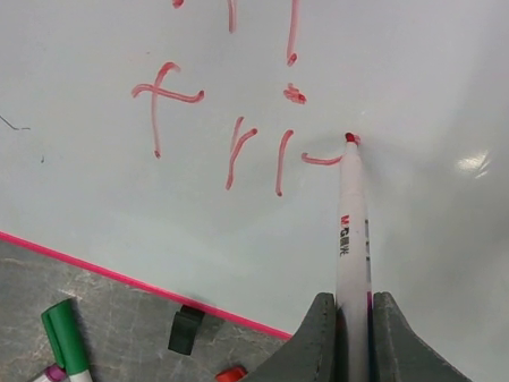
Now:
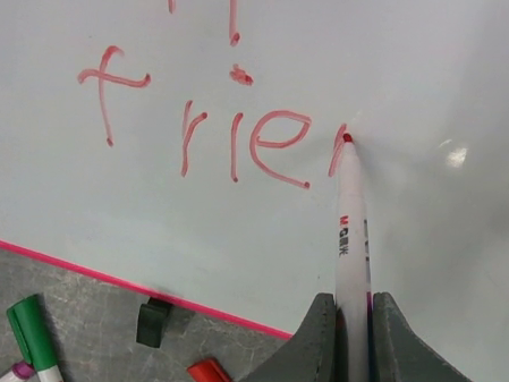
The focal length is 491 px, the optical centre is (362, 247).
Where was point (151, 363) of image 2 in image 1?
[179, 369]
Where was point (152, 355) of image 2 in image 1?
[181, 361]
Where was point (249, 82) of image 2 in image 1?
[302, 100]
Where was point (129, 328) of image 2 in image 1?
[160, 334]
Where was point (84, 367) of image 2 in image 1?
[114, 372]
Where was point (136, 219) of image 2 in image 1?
[176, 229]
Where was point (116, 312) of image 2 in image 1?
[147, 318]
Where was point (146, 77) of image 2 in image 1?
[200, 93]
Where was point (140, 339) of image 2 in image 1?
[171, 346]
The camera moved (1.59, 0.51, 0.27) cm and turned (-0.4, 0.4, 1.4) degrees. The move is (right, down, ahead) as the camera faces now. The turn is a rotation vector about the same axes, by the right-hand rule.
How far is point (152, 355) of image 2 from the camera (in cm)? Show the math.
Same point in image 1: (181, 361)
Lens distortion: small
Corrected for the turn = (181, 361) rotated by (0.4, -0.4, -1.4) degrees = (180, 362)
Parallax in x = 180 - 152 = 28 px
Pixels from centre = 180 - 362 = -182 px
Depth = (focal length * move right - pixels from centre * move ahead) / parallax = (491 * 1.59 - (-182) * 0.27) / 28 = (780.69 - (-49.14)) / 28 = 829.83 / 28 = 29.6 cm
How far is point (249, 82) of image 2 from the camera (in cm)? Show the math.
Same point in image 1: (302, 100)
Lens distortion: small
Corrected for the turn = (302, 100) rotated by (0.4, -0.4, -1.4) degrees = (295, 98)
Parallax in x = 295 - 249 = 46 px
Pixels from centre = 295 - 362 = -67 px
Depth = (focal length * move right - pixels from centre * move ahead) / parallax = (491 * 1.59 - (-67) * 0.27) / 46 = (780.69 - (-18.09)) / 46 = 798.78 / 46 = 17.4 cm
